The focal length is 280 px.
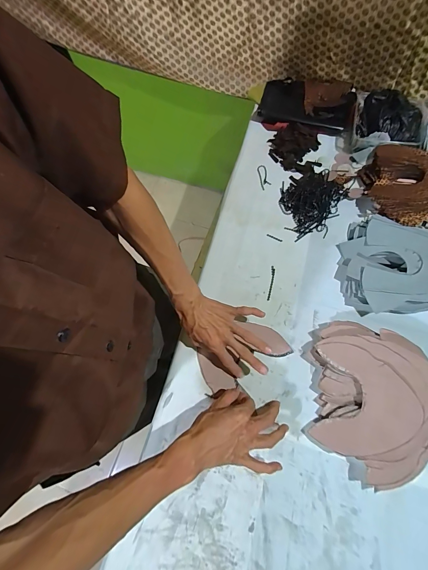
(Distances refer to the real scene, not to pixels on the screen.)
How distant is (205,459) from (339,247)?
1.564 ft

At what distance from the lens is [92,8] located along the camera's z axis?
731 millimetres

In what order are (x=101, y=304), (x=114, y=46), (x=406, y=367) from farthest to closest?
(x=114, y=46) → (x=406, y=367) → (x=101, y=304)

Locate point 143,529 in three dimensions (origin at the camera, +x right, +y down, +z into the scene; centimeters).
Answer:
(-11.0, 37.6, 54.9)

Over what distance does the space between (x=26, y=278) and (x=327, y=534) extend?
1.941 ft

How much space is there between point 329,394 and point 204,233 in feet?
3.683

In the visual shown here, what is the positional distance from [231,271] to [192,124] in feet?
2.862

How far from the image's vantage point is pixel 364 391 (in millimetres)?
517

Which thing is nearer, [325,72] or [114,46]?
[325,72]

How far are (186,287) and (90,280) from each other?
0.214 meters

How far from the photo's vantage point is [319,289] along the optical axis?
611mm

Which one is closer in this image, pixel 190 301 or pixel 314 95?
pixel 190 301

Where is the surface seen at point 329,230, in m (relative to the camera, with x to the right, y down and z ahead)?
(0.276, -0.143, 0.642)

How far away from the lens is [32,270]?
0.768ft

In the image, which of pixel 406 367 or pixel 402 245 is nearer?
pixel 406 367

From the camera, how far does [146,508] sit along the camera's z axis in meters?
0.396

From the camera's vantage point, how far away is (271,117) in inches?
27.45

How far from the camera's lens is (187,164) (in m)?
1.389

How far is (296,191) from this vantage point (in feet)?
2.117

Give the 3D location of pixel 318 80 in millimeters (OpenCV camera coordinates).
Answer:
(328, -651, 751)

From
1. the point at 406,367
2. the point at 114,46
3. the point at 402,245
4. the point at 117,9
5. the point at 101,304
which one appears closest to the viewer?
the point at 101,304

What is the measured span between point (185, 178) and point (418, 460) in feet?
4.650

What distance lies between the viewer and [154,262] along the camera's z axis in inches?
17.24
